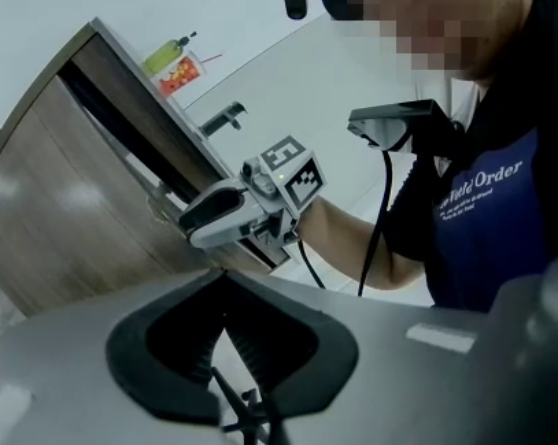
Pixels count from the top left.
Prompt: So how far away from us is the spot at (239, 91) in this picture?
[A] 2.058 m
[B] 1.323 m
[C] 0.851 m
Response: C

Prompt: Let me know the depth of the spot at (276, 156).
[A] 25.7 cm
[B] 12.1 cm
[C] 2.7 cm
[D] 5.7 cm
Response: A

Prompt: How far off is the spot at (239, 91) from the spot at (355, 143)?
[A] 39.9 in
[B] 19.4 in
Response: A

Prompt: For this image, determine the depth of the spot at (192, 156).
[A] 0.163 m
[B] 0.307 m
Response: B

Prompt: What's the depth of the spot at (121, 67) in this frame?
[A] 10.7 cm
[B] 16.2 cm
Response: B

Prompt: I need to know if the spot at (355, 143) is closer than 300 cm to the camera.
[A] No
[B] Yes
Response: B

